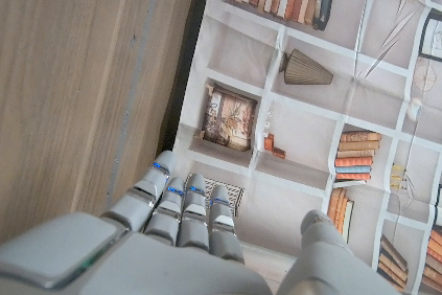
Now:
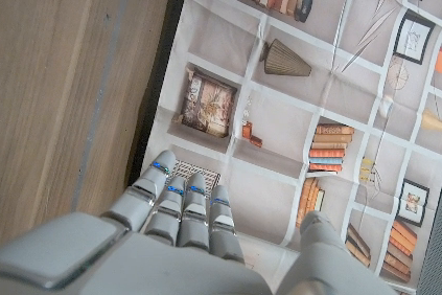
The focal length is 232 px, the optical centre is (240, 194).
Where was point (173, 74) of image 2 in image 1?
[194, 91]
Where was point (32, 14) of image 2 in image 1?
[67, 38]
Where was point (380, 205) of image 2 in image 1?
[415, 214]
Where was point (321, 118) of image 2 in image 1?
[345, 126]
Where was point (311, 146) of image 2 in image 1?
[337, 155]
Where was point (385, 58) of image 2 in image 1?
[410, 60]
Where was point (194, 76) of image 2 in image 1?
[214, 92]
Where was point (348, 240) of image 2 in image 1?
[382, 252]
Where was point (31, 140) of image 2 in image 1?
[64, 166]
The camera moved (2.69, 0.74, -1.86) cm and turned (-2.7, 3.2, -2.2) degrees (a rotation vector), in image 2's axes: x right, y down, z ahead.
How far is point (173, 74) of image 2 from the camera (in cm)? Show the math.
In image 1: (194, 91)
Lens distortion: small, but non-square pixels can throw off triangulation
Depth by eye ≈ 53.8 cm
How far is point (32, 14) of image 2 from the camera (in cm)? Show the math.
In image 1: (67, 38)
Lens distortion: small, but non-square pixels can throw off triangulation
Depth by eye ≈ 19.1 cm
